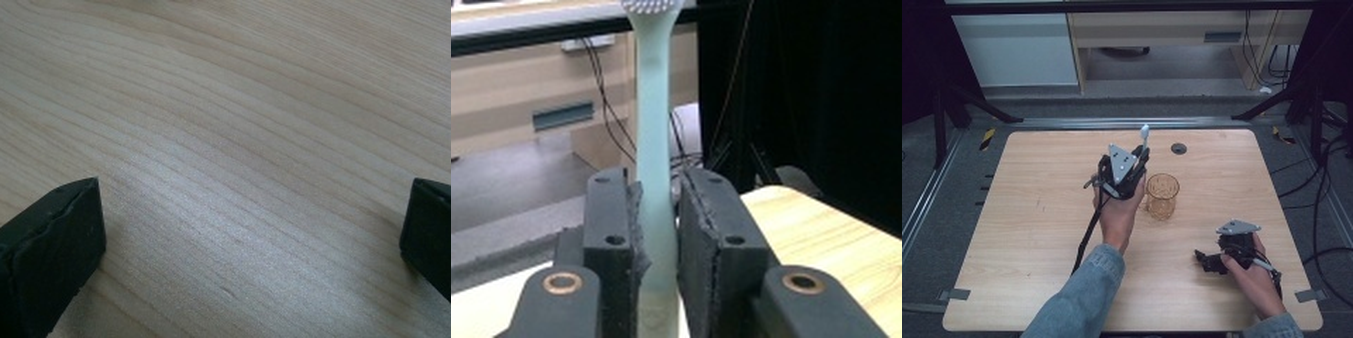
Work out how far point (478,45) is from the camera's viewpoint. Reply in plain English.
Estimated at 1028 millimeters.
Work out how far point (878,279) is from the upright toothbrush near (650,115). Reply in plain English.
About 391 millimeters apart.
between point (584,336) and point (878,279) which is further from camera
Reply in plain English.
point (878,279)
